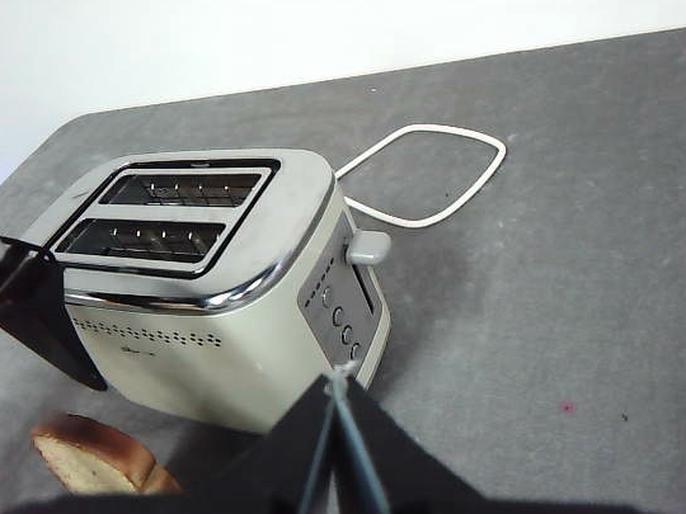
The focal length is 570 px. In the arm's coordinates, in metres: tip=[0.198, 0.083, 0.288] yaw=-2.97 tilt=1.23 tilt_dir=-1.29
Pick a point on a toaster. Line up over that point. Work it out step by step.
Toaster: pixel (201, 291)
Spot straight below the gripper: below the picture
Error right in the picture: about -0.112 m
Error up in the picture: about 0.157 m
Picture right, in the arm's axes = (cos(yaw), sin(yaw)) = (cos(-2.97), sin(-2.97)) = (-0.985, -0.171)
Picture up, in the arm's axes = (-sin(yaw), cos(yaw)) = (0.171, -0.985)
Move = error right * picture right + error up * picture up = -0.112 * (-0.985, -0.171) + 0.157 * (0.171, -0.985) = (0.137, -0.135) m
New position = tip + move = (0.198, 0.083) + (0.137, -0.135) = (0.335, -0.052) m
Distance to move = sqrt(0.137^2 + (-0.135)^2) = 0.192 m
Lined up already (within 0.02 m)? 0.192 >= 0.02, so no
